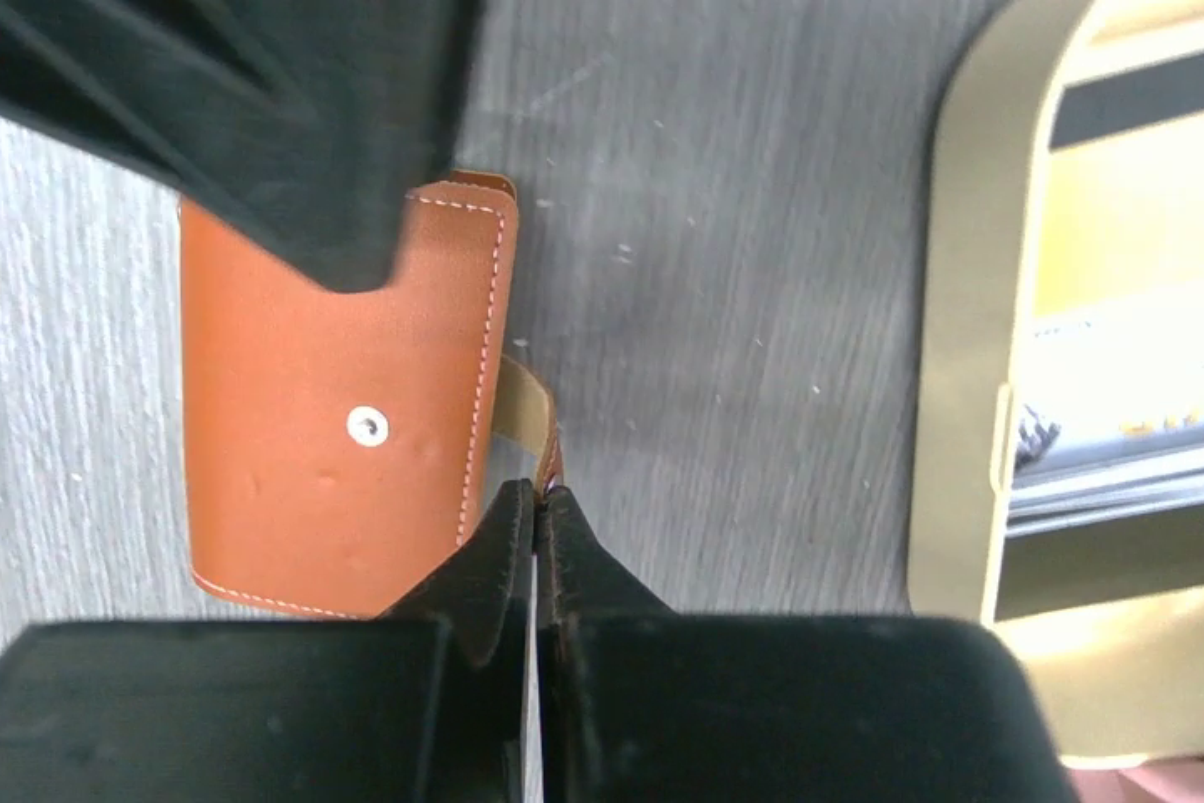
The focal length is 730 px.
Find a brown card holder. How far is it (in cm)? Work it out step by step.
Position in the image: (341, 402)
Endpoints: (185, 419), (539, 382)
Span in pixels = sqrt((539 - 185)**2 + (419 - 382)**2) = 356 px
True span ~ 8.1 cm
Distance = focal length * true span / span in pixels = 730 * 8.1 / 356 = 16.6 cm
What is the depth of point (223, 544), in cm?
17.0
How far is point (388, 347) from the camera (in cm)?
15.3
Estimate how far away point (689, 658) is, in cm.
3.3
